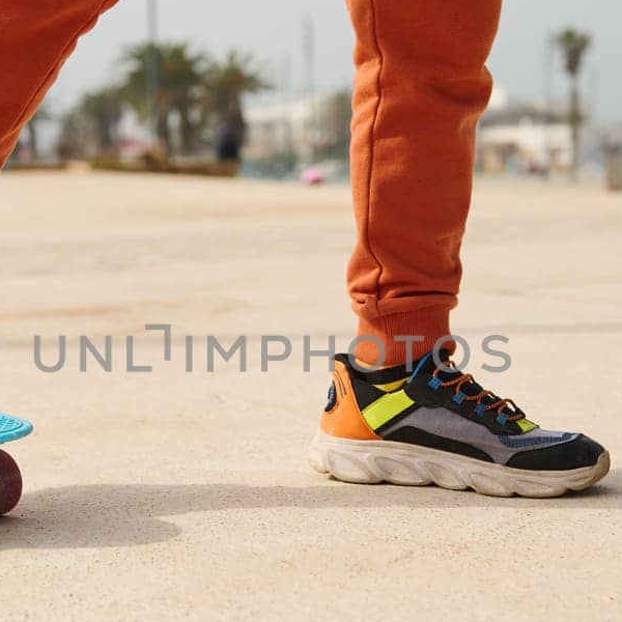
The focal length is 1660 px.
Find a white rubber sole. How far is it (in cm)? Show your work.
Position in the image: (442, 471)
Opposite edges: (309, 454), (608, 474)
Apparent size = √((608 - 309)² + (474 - 454)²) = 300 px
Real size ≈ 30.0 cm
Depth = focal length × real size / apparent size = 1660 × 30.0 / 300 = 166.0 cm
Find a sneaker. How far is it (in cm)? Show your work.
Position in the image: (445, 433)
Opposite edges: (326, 411), (608, 471)
Apparent size = √((608 - 326)² + (471 - 411)²) = 288 px
Real size ≈ 28.9 cm
Depth = focal length × real size / apparent size = 1660 × 28.9 / 288 = 166.6 cm
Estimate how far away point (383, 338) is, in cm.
170.1
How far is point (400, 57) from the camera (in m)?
1.646
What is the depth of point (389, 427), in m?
1.678
